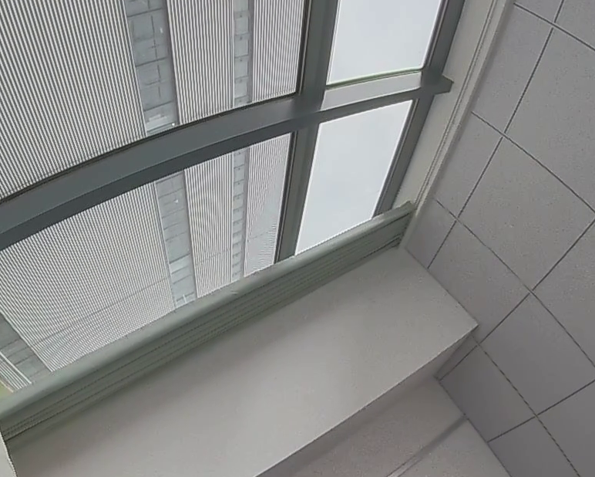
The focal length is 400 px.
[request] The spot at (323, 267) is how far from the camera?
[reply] about 2.48 m
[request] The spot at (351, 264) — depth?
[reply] about 2.72 m
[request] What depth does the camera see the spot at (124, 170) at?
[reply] about 1.32 m
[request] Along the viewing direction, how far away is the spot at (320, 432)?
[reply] about 1.96 m
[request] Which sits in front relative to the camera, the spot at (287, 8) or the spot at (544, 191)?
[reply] the spot at (287, 8)
